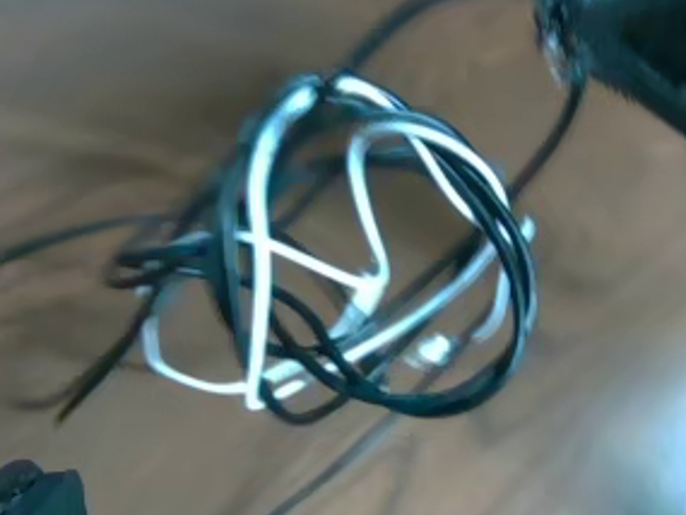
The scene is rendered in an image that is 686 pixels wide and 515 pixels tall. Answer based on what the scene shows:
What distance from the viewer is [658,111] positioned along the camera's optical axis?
0.234 meters

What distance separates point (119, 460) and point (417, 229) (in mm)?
267

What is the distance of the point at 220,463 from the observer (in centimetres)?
41.2

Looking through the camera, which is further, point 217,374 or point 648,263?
point 648,263

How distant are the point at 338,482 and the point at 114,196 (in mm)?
210

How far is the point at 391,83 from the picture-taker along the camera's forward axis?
2.118 ft

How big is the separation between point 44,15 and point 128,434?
0.289m

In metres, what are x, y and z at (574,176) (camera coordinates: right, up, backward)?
(0.209, 0.073, -0.690)

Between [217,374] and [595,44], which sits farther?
[217,374]

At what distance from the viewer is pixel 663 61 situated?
227mm

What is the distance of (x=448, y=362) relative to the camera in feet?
1.681

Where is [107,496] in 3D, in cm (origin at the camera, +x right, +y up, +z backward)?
(-11.0, -11.3, -38.0)

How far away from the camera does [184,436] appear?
411mm

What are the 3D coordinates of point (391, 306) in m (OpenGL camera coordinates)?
(0.033, -0.032, -0.517)

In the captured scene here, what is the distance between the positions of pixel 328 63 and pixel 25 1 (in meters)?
0.222

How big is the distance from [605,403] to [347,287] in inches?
8.29

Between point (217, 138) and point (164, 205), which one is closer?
point (164, 205)

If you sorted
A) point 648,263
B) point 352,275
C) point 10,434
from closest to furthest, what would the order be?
point 10,434 → point 352,275 → point 648,263

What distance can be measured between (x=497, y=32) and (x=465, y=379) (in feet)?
1.321

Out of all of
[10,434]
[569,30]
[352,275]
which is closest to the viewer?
[569,30]

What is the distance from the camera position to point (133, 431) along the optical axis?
40.1cm

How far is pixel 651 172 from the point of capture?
756 millimetres

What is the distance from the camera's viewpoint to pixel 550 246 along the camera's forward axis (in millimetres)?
623
